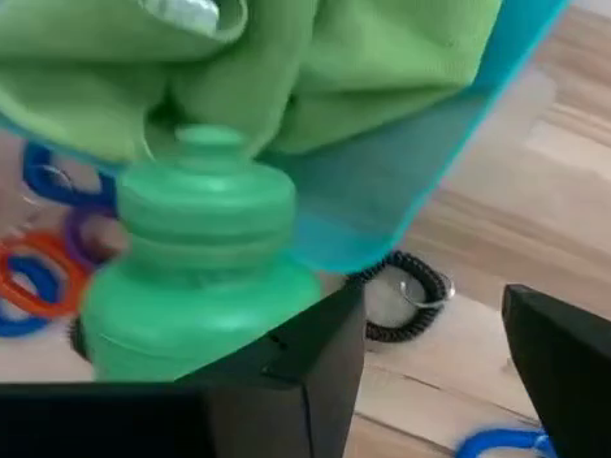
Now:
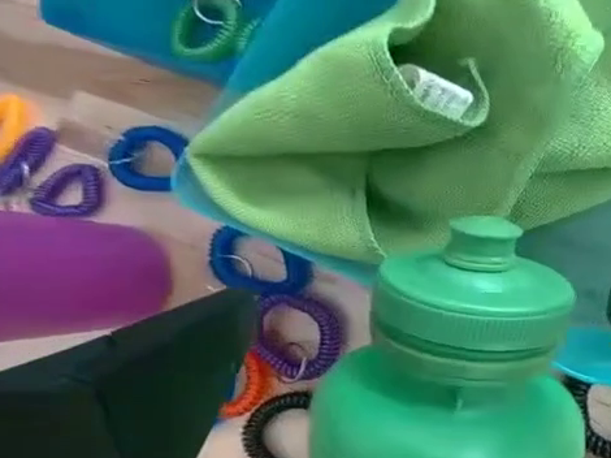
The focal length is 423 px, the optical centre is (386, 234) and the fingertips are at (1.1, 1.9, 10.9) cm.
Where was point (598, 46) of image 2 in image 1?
out of view
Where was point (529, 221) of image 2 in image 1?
[313, 140]
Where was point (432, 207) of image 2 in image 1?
[214, 120]
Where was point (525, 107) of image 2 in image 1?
[284, 22]
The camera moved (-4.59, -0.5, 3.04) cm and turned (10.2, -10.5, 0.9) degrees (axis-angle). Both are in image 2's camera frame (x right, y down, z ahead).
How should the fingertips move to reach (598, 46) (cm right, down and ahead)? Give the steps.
Same point in image 1: out of view, so can't triangulate
Depth by eye ≈ 12.0 cm
Right of the camera = (x - centre x) * depth / focal length = (598 - 386) * 12.0 / 423 = 6.0 cm
Down from the camera = (y - centre y) * depth / focal length = (46 - 234) * 12.0 / 423 = -5.3 cm
From the fingertips = (right, down, depth) - fingertips = (6.0, -5.3, 12.0) - (1.1, 1.9, 10.9) = (4.9, -7.2, 1.1) cm
Between the fingers? no
